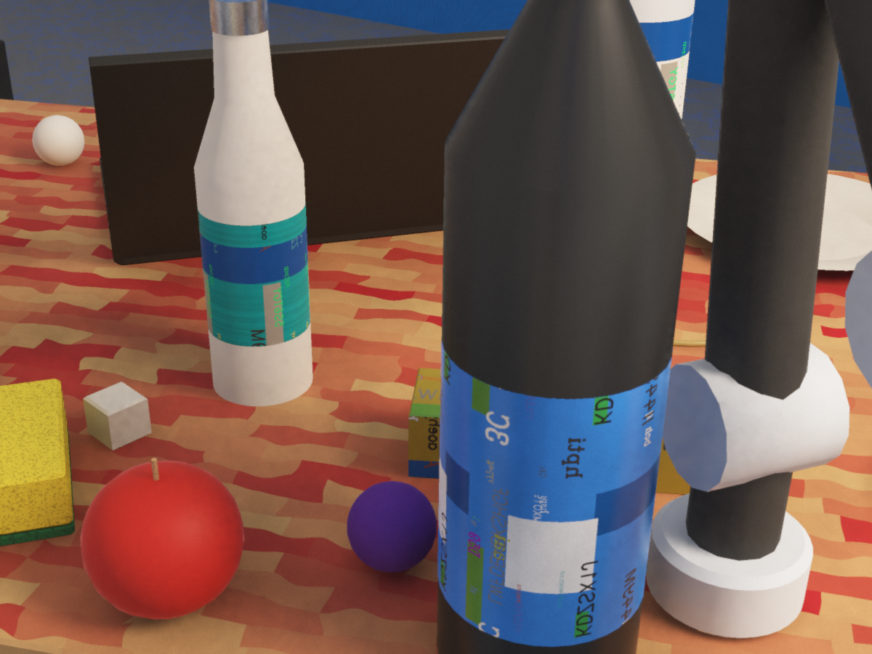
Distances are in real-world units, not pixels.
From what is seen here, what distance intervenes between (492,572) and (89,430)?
302 millimetres

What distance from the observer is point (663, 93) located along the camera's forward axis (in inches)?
15.95

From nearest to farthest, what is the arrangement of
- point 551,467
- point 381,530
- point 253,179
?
point 551,467, point 381,530, point 253,179

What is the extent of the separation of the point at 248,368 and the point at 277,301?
4.5 centimetres

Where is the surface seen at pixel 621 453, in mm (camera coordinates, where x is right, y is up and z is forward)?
(68, -46, 443)

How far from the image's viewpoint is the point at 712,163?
3.510 ft

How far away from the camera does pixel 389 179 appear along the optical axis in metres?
0.868

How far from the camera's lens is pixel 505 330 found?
1.375ft

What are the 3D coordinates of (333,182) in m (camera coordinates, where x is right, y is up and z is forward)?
(-0.072, 0.102, 0.856)

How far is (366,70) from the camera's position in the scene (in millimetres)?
771

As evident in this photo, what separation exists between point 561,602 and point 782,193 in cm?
17.9

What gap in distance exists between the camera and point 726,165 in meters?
0.475

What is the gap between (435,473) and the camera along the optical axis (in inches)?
25.37

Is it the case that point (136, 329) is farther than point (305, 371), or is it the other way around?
point (136, 329)

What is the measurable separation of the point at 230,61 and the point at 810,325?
0.321 metres

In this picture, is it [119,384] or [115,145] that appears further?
[115,145]

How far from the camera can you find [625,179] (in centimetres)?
39.0
